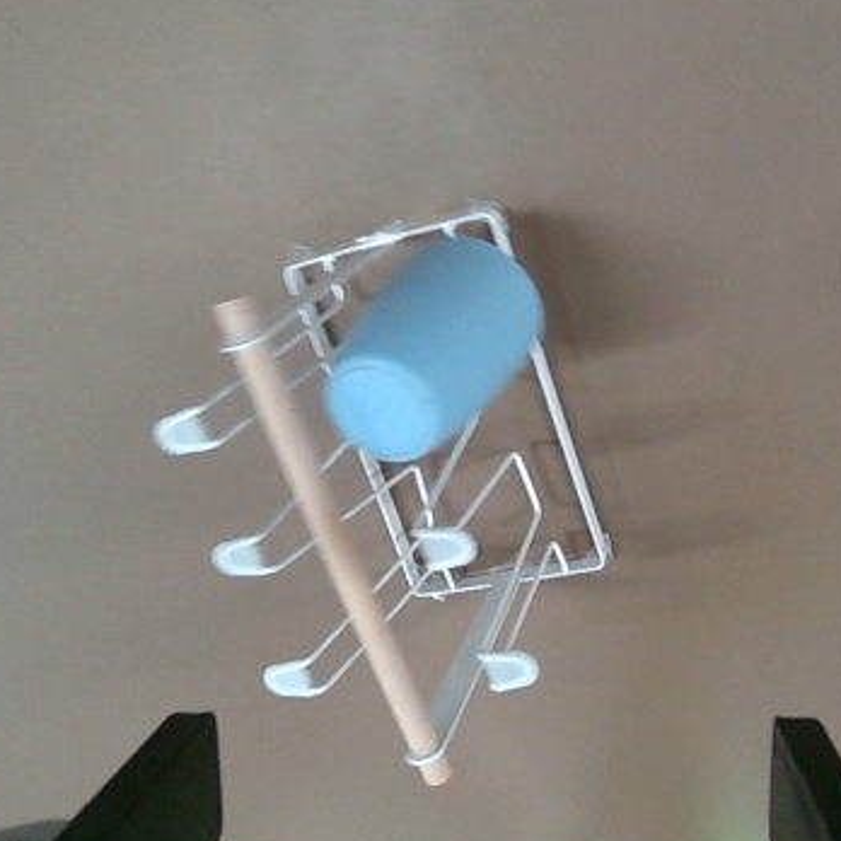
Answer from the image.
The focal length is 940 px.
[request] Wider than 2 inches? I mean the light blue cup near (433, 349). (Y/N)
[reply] Y.
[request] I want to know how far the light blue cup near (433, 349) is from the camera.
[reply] 395 millimetres.
